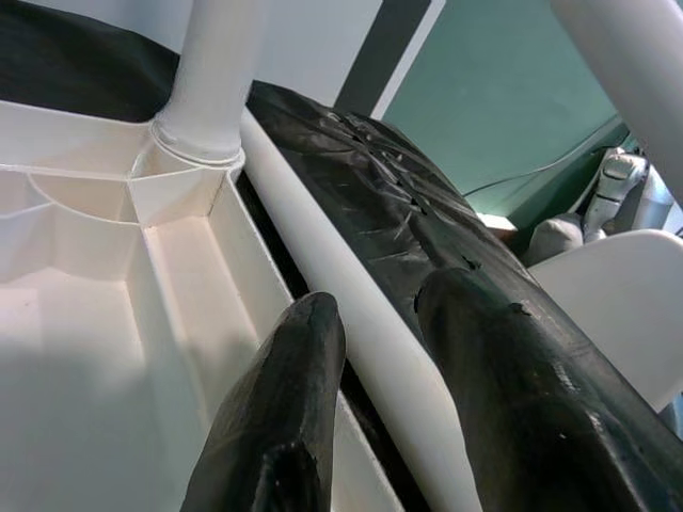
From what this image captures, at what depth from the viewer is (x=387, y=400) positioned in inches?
7.30

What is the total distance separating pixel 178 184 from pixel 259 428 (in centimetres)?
19.5

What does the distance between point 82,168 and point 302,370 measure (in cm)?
20.8

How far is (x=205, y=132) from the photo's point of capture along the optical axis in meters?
0.228

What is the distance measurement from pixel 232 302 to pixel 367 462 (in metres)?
0.103

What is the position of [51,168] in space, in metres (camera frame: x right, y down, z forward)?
(-0.146, -0.045, 0.208)

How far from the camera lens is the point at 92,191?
0.201 m

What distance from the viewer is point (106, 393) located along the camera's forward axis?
6.40 inches

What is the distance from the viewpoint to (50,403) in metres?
0.151

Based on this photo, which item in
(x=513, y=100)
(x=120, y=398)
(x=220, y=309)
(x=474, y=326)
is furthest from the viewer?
(x=513, y=100)

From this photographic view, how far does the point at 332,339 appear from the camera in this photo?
0.085m

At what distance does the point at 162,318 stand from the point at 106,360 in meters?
0.027

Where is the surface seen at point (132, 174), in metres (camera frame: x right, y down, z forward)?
(-0.119, -0.047, 0.234)

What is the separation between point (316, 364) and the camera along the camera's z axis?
0.072 m

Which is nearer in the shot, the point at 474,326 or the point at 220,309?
the point at 474,326

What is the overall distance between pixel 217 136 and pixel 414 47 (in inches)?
20.39

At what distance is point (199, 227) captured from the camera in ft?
0.813

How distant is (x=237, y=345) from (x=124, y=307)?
54 millimetres

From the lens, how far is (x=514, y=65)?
32.91 inches

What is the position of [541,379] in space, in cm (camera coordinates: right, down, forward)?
(2.8, 1.7, 6.2)

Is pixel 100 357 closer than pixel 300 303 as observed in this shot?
No

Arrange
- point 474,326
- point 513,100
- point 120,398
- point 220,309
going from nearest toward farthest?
point 474,326, point 120,398, point 220,309, point 513,100

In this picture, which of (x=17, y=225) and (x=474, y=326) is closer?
(x=474, y=326)
